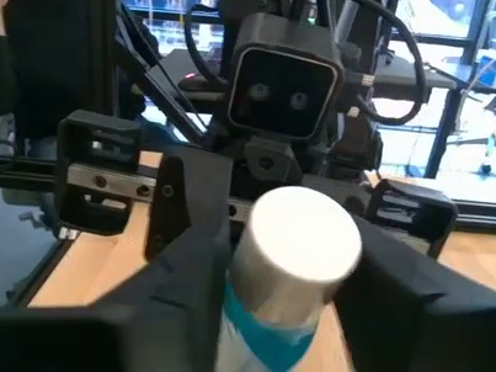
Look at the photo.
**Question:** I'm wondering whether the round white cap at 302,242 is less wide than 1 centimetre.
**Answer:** no

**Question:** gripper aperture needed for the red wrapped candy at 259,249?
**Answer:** no red wrapped candy in this image

